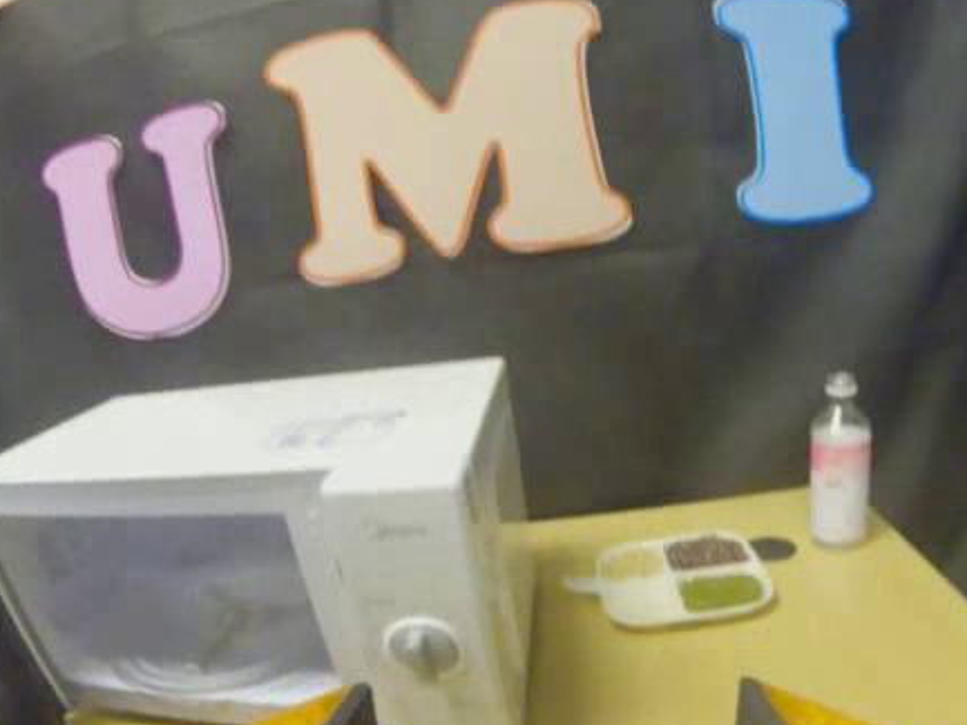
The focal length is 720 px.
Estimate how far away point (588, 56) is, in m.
0.701
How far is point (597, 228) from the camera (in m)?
0.755
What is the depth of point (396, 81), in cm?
70.6
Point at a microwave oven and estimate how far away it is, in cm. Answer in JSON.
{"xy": [331, 540], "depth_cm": 38.4}
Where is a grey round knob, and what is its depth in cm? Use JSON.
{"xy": [423, 645], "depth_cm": 39.6}
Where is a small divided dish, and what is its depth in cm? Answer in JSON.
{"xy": [675, 578], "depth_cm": 65.9}
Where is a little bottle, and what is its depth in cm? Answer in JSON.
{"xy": [843, 460], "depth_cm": 66.5}
